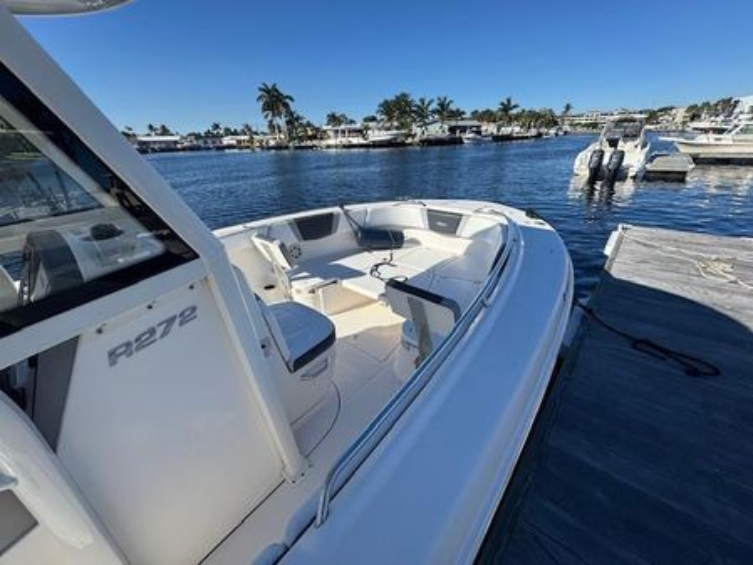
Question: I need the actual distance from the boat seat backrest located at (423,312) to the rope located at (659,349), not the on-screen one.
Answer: 1.65 m or so.

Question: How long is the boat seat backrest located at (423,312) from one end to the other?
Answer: Approximately 0.49 m.

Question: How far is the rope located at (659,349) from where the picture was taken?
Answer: About 2.88 m from the camera.

